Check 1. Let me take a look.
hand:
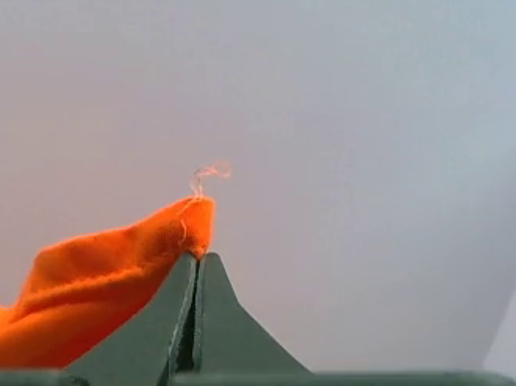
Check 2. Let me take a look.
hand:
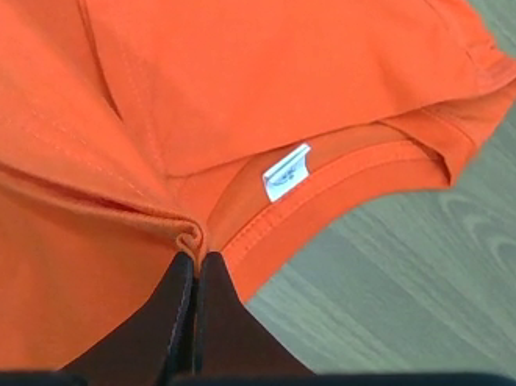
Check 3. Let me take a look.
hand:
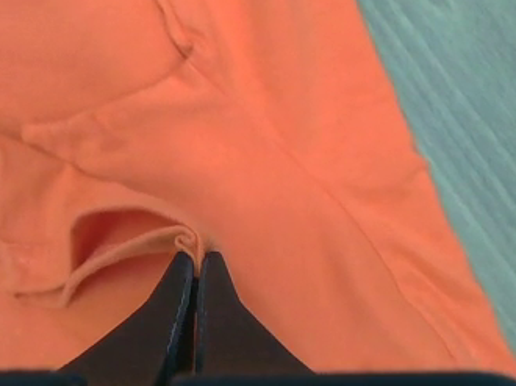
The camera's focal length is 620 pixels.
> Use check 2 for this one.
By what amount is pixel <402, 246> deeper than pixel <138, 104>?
Approx. 6.6 centimeters.
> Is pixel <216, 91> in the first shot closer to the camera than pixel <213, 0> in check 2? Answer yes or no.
No.
